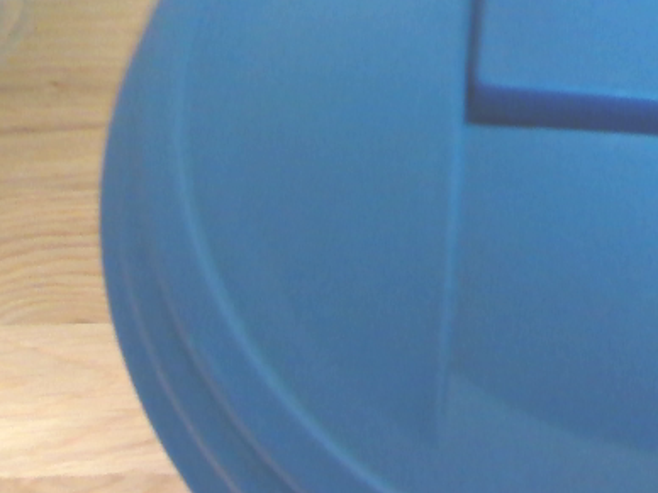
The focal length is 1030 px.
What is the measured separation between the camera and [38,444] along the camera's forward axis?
353 millimetres

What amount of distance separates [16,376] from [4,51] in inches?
5.30

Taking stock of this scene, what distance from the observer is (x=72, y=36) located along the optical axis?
16.48 inches

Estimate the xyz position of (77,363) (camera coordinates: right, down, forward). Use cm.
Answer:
(-8.9, 4.1, 36.5)

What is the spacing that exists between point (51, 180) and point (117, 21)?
0.246ft

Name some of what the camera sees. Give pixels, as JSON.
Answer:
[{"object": "blue lid", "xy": [516, 282]}]

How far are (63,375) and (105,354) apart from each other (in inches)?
0.62

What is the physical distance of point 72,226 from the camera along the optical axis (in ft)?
1.271

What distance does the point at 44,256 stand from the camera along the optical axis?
0.381 meters

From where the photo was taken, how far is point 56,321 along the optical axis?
0.372 metres

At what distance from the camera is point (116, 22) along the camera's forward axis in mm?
422

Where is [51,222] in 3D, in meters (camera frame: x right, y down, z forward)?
(-0.103, -0.009, 0.387)

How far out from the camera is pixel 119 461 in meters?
0.351

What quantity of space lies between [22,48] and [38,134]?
0.131 ft

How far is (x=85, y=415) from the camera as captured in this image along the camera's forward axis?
1.173 ft
